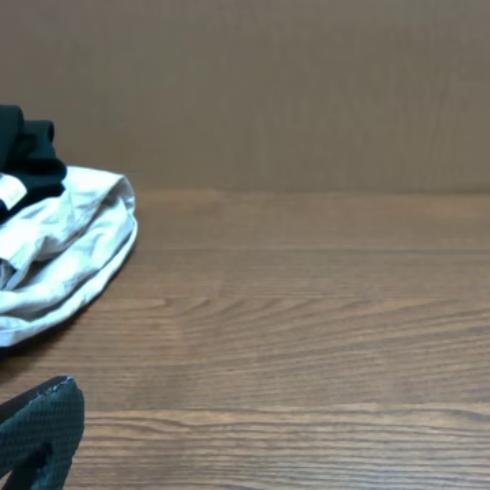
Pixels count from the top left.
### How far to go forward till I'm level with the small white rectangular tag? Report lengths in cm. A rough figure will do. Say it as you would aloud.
twenty-five centimetres

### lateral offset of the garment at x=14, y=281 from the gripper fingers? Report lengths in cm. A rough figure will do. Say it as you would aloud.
left twenty centimetres

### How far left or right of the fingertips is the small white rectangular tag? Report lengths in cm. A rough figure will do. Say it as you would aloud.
left twenty-two centimetres

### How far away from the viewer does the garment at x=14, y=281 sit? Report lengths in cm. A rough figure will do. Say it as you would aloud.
thirty-two centimetres

